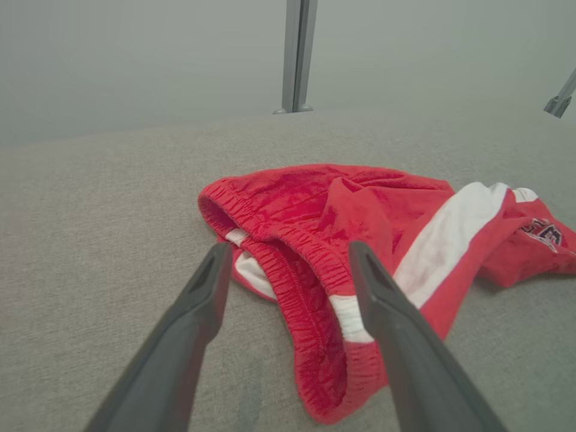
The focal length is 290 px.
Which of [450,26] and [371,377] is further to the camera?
[450,26]

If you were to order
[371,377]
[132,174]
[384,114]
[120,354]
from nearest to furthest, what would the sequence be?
[371,377]
[120,354]
[132,174]
[384,114]

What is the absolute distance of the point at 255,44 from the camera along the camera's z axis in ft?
2.035

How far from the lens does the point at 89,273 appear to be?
21.0 cm

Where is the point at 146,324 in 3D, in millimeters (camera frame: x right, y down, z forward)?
(-90, 69, 186)

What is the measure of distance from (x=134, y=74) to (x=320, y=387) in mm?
647

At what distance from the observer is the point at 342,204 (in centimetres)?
18.1

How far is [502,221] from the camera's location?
19.6cm

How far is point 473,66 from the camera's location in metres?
0.828

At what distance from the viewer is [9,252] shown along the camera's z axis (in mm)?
221

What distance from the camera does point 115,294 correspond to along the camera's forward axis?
199 millimetres

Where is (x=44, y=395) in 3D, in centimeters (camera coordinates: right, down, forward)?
(-13.4, 9.9, 15.6)

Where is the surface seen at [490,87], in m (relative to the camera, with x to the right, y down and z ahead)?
(0.632, -0.403, 0.902)

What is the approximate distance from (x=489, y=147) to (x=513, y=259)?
0.812 feet

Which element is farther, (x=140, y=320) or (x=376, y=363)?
(x=140, y=320)

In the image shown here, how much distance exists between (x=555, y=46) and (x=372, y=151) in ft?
3.273

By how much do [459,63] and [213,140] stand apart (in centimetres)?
79.2

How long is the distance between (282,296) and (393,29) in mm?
750

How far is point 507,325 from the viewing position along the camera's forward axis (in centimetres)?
20.1

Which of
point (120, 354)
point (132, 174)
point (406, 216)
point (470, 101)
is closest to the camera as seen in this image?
point (120, 354)

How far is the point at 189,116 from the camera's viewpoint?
669 mm

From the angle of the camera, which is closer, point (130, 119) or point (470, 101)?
point (470, 101)

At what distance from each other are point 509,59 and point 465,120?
63.8 cm
